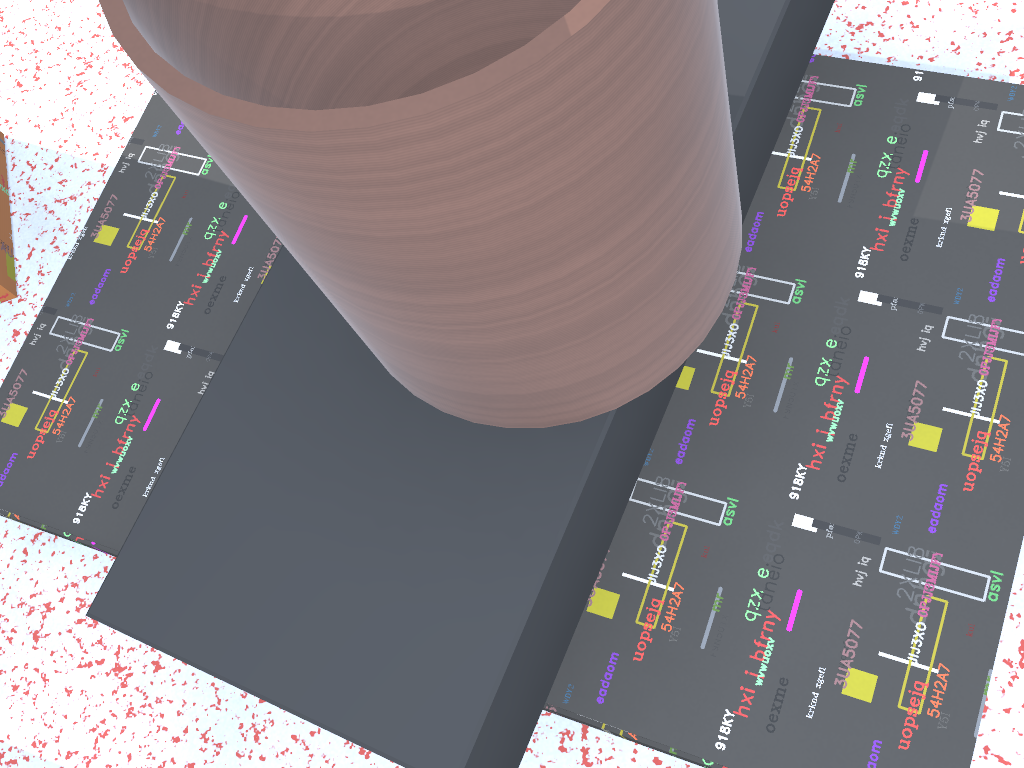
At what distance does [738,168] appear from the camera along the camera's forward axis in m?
0.259

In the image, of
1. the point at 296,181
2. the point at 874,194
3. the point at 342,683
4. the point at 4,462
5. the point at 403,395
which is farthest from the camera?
the point at 4,462

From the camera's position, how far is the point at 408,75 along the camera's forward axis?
0.245 meters

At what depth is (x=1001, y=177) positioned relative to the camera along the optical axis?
0.269 meters

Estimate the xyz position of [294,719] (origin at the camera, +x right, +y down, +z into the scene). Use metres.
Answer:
(-0.049, 0.075, 0.269)

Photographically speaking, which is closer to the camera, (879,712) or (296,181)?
(296,181)

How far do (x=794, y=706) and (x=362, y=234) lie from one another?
5.29 inches

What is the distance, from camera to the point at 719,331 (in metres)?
0.271

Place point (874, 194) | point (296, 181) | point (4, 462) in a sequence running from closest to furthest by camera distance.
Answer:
point (296, 181)
point (874, 194)
point (4, 462)

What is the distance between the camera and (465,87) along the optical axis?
0.456 ft

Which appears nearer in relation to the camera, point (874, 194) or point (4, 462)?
point (874, 194)

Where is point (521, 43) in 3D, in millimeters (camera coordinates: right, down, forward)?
(2, -70, 247)

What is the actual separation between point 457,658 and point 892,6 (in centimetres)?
20.1

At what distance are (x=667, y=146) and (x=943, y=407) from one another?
0.113 metres

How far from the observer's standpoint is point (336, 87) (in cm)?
23.1

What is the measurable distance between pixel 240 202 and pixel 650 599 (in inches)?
5.99

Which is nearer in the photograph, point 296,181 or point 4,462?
point 296,181

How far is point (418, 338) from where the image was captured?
19.8 centimetres

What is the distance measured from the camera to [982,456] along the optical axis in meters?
0.247

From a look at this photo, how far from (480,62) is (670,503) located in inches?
4.01

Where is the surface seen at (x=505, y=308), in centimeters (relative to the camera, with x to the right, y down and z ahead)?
(-0.1, -1.2, 18.5)

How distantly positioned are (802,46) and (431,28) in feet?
0.309

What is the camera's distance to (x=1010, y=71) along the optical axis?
290 mm
